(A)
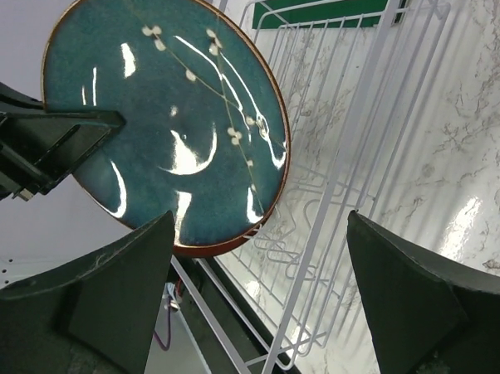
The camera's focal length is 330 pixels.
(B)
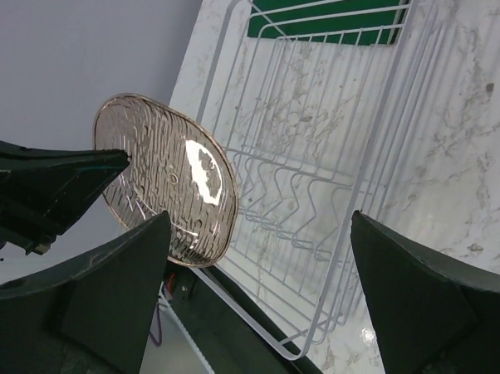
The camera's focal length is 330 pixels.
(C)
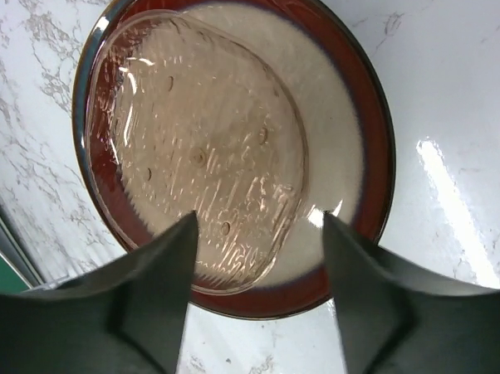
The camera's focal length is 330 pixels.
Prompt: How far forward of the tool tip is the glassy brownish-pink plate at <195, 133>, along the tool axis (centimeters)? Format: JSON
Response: {"estimate_cm": 6.9}

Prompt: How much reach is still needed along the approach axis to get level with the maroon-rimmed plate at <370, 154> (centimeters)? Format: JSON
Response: {"estimate_cm": 2.7}

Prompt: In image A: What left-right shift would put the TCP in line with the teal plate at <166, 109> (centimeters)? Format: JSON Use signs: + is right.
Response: {"right_cm": -7.7}

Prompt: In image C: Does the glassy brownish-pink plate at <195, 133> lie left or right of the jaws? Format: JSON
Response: {"estimate": "left"}

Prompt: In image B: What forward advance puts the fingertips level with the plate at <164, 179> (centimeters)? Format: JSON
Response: {"estimate_cm": 10.3}

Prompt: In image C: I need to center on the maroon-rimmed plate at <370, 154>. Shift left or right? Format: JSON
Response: {"estimate": "right"}

